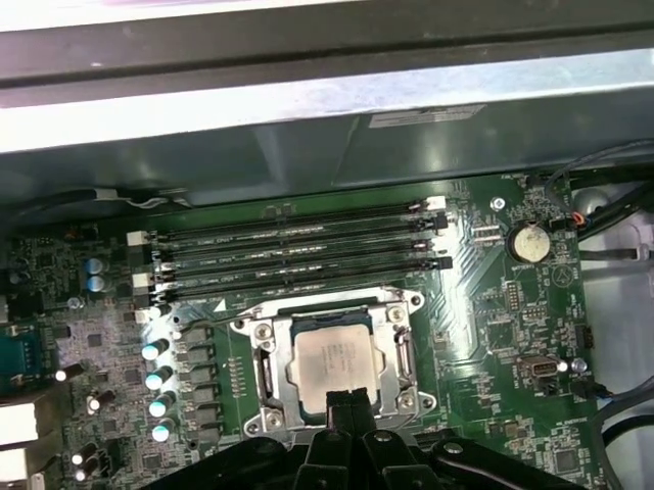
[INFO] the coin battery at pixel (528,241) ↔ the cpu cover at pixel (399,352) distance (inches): 4
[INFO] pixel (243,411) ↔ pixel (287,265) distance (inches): 3
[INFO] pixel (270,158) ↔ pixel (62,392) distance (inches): 6
